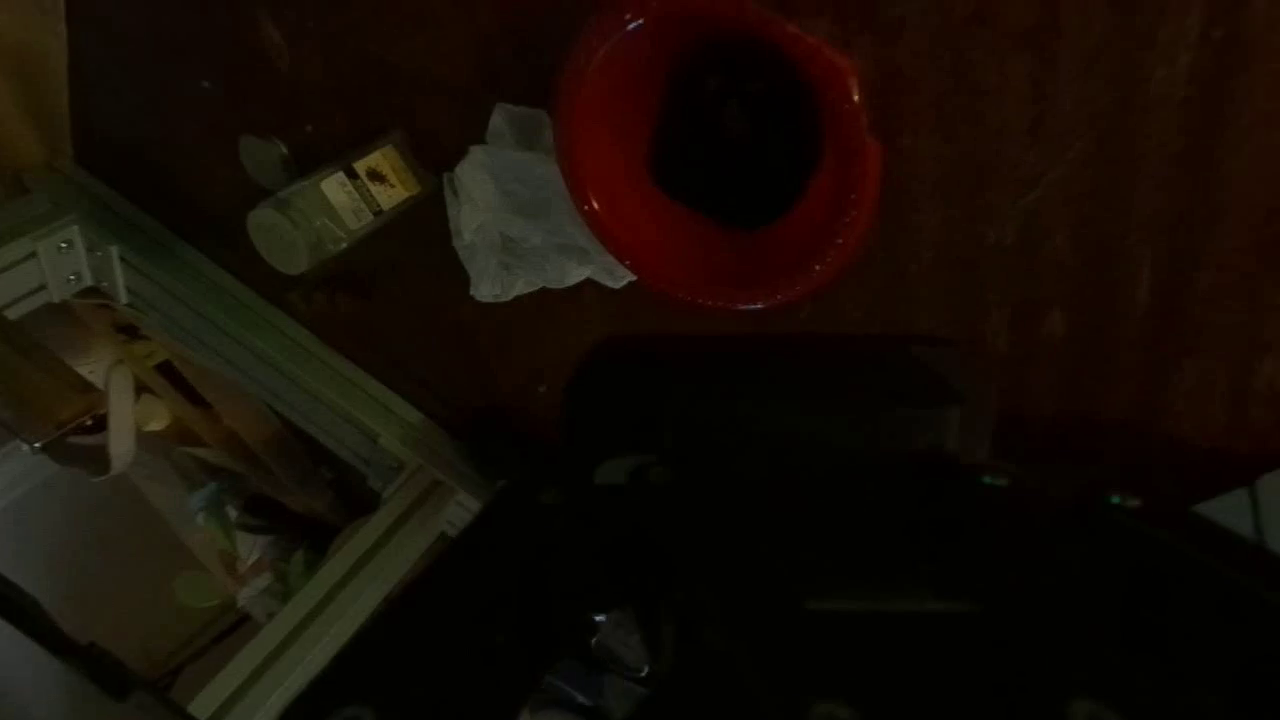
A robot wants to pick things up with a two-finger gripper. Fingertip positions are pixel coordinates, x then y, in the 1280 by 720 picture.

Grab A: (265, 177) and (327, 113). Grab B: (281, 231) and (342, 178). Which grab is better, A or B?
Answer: B

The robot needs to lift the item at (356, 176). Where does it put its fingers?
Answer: [[279, 167], [355, 262]]

